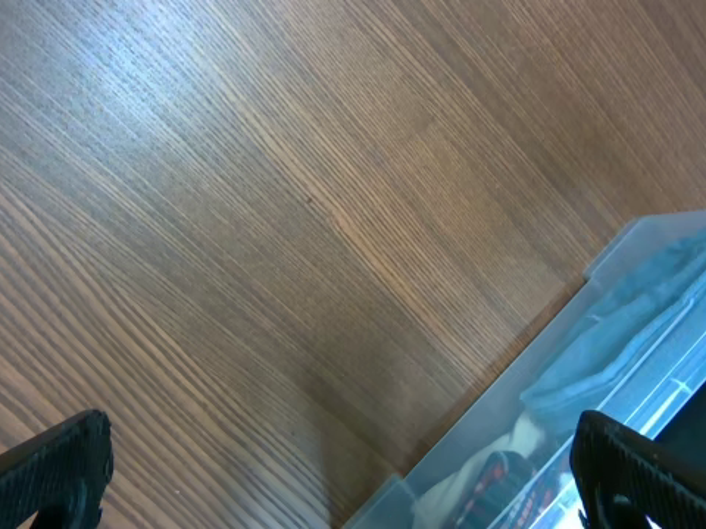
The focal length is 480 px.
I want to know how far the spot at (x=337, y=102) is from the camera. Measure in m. Approximately 0.305 metres.
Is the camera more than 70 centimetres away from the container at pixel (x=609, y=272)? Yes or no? No.
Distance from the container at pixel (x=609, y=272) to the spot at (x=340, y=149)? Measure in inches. Approximately 8.3 inches.
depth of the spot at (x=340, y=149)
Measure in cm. Approximately 30.8 centimetres.
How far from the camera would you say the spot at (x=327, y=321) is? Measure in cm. Approximately 31.8 centimetres.
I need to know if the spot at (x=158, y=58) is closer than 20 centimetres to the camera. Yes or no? No.
